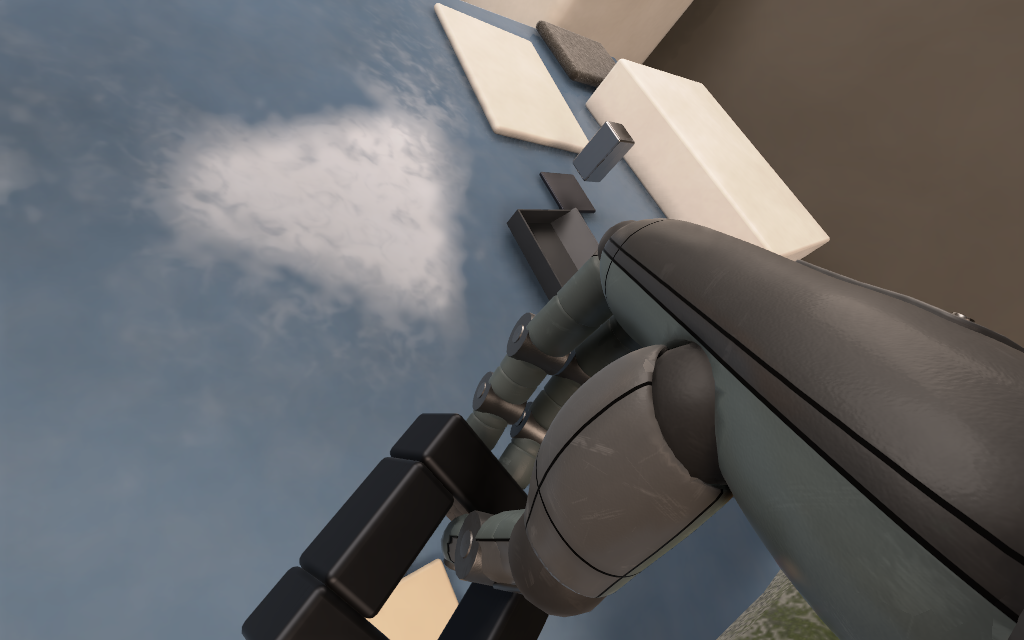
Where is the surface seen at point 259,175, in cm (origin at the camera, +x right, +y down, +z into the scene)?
(-28.0, -16.1, 53.5)

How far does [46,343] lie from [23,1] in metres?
0.400

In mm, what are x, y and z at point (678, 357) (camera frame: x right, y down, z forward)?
(31, 7, 89)

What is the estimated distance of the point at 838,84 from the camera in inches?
57.00

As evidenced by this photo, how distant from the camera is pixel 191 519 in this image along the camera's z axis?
346 mm

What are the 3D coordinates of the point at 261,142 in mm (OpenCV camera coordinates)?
(-292, -207, 561)

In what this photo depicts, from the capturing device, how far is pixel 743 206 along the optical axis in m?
0.965

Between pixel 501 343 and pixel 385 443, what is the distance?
200mm

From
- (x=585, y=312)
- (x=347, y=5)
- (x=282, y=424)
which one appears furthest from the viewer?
(x=347, y=5)

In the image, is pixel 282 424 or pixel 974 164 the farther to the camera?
pixel 974 164

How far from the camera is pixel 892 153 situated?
4.525ft

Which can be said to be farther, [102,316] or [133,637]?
[102,316]

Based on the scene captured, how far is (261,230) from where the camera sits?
50.0 centimetres

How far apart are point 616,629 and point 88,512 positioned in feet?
1.488

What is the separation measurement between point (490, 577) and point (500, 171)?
73.3 cm

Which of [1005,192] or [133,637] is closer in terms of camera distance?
[133,637]

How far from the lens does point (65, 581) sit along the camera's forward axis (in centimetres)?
29.7

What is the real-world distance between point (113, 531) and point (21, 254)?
23.1cm

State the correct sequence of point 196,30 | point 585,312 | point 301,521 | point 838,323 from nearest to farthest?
point 838,323, point 585,312, point 301,521, point 196,30

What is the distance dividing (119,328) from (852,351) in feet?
1.578

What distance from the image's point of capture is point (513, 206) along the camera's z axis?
30.20 inches

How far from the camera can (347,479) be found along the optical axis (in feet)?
1.369

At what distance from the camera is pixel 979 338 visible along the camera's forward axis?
0.065 metres
